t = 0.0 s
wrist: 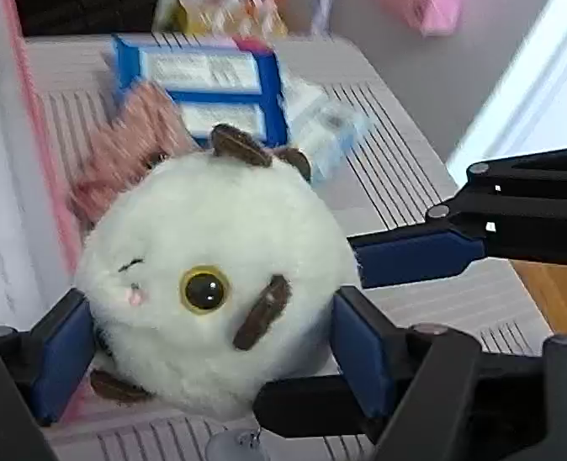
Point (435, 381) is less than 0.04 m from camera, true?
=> no
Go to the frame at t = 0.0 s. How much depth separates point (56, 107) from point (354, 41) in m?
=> By about 0.916 m.
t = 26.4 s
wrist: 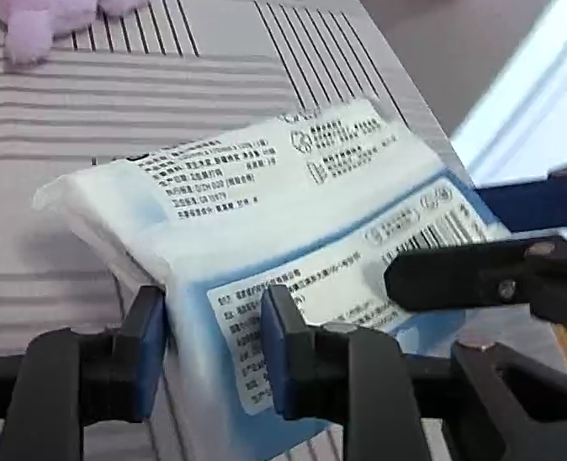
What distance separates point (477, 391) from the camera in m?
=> Around 0.088 m.
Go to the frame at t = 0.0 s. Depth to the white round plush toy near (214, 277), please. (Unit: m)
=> Its depth is about 0.144 m.
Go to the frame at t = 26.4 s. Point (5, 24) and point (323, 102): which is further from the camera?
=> Point (323, 102) is the farther one.
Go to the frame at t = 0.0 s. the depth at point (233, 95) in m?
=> Close to 0.461 m.
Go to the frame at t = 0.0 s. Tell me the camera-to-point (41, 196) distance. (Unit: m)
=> It's 0.301 m away.
